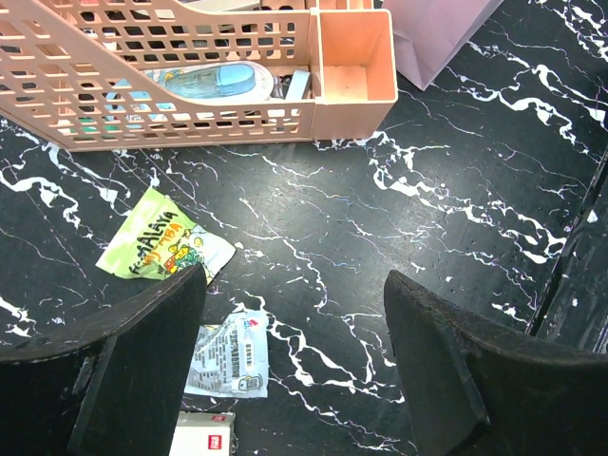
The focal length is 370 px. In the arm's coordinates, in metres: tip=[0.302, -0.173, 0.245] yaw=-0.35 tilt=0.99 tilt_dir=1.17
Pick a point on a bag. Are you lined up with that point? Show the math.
Bag: pixel (431, 28)
Going straight down, the gripper lands at: (280, 276)
Gap right in the image ≈ 0.132 m
Gap up in the image ≈ 0.219 m
Image right, in the arm's axes = (cos(yaw), sin(yaw)) = (cos(-0.35), sin(-0.35)) = (0.939, -0.343)
Image up, in the arm's axes = (-sin(yaw), cos(yaw)) = (0.343, 0.939)
Move = gap right × image right + gap up × image up = 0.132 × (0.939, -0.343) + 0.219 × (0.343, 0.939) = (0.199, 0.160) m
New position = tip + move = (0.302, -0.173) + (0.199, 0.160) = (0.501, -0.013) m
Distance to move = √(0.199² + 0.160²) = 0.255 m
Lined up (within 0.02 m)? 0.255 ≥ 0.02, so no
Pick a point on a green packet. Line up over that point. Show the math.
Green packet: pixel (157, 242)
Going straight down, the gripper lands at: (280, 276)
Gap right in the image ≈ -0.119 m
Gap up in the image ≈ 0.033 m
Image right, in the arm's axes = (cos(yaw), sin(yaw)) = (cos(-0.35), sin(-0.35)) = (0.939, -0.343)
Image up, in the arm's axes = (-sin(yaw), cos(yaw)) = (0.343, 0.939)
Move = gap right × image right + gap up × image up = -0.119 × (0.939, -0.343) + 0.033 × (0.343, 0.939) = (-0.100, 0.072) m
New position = tip + move = (0.302, -0.173) + (-0.100, 0.072) = (0.202, -0.101) m
Distance to move = √((-0.100)² + 0.072²) = 0.123 m
Already lined up (within 0.02 m)? 0.123 ≥ 0.02, so no
